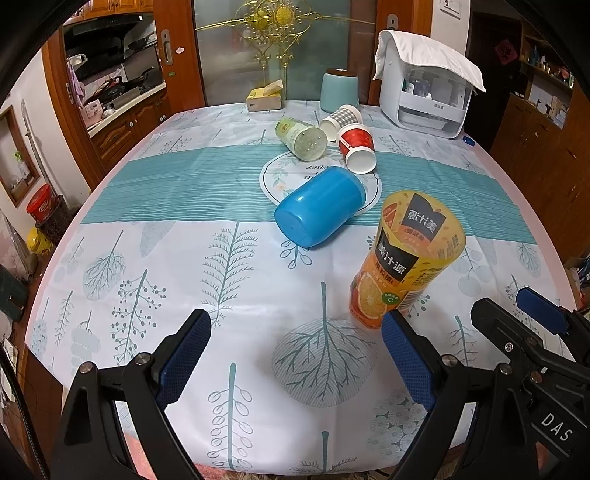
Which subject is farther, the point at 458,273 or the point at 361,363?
the point at 458,273

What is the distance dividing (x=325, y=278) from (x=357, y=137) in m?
0.249

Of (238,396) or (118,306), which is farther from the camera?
(118,306)

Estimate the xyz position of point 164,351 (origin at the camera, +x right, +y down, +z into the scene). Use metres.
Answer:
(-0.051, 0.040, 0.073)

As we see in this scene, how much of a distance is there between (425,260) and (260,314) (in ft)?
0.535

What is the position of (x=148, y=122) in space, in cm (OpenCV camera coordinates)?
(-112.4, -99.5, 128.0)

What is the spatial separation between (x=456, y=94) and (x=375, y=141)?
33.8 centimetres

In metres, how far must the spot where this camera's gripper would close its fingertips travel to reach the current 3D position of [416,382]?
0.080

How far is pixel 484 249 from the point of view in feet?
0.877

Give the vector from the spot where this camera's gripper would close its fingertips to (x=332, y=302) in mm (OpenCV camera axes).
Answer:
(40, 19, 97)

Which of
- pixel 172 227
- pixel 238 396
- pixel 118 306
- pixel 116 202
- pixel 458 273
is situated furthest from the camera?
pixel 116 202

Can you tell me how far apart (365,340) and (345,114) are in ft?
1.417

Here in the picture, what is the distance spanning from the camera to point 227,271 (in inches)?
9.88

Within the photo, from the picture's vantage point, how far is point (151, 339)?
198mm

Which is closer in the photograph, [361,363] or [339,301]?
[361,363]

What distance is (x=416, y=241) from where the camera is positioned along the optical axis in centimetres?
16.9

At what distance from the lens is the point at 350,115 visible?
41.2cm

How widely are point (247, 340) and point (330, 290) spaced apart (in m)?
0.100

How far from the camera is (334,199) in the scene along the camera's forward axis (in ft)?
0.815

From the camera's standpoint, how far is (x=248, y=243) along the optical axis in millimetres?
275

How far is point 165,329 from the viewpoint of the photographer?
0.206 metres

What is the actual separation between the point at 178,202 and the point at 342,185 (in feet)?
0.830

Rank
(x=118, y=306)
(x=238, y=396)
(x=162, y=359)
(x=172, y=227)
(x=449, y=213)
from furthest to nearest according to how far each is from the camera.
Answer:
(x=172, y=227), (x=118, y=306), (x=238, y=396), (x=449, y=213), (x=162, y=359)

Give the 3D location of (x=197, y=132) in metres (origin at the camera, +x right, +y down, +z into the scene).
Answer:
(-0.255, -0.313, 0.504)

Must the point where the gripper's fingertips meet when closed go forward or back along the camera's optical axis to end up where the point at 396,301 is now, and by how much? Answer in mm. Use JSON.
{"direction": "forward", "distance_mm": 25}

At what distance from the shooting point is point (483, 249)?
267mm

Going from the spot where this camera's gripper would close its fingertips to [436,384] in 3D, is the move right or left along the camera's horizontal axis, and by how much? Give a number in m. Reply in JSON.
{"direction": "right", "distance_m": 0.050}
